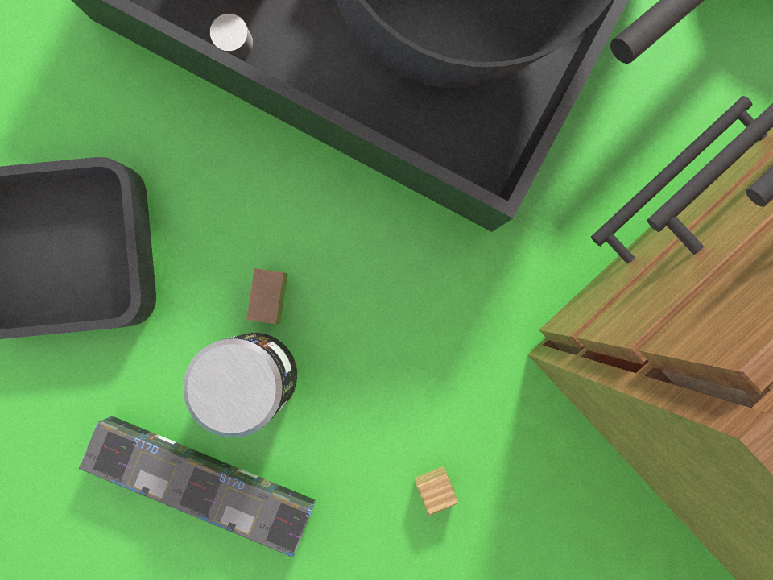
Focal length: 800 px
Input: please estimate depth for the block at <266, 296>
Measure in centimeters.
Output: 67.3
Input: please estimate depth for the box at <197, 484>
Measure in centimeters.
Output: 66.4
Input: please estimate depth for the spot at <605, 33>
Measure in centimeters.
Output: 58.4
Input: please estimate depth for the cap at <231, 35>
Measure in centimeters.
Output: 67.3
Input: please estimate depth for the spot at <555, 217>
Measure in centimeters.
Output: 70.3
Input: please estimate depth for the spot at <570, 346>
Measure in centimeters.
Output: 62.2
